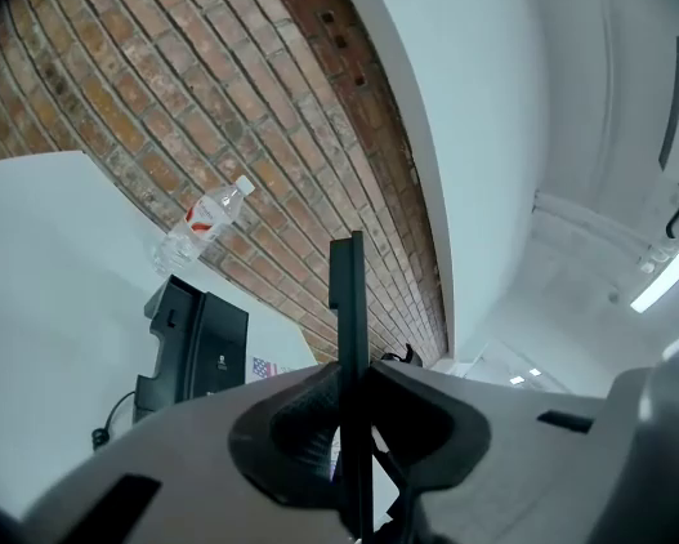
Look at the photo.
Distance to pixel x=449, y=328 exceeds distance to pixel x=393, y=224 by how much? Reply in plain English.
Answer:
85.0 cm.
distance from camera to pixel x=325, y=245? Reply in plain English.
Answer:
Approximately 62.0 cm.
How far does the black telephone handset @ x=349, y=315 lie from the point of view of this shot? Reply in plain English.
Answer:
Around 11.0 cm.
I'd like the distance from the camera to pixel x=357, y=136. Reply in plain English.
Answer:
Roughly 48.6 cm from the viewpoint.
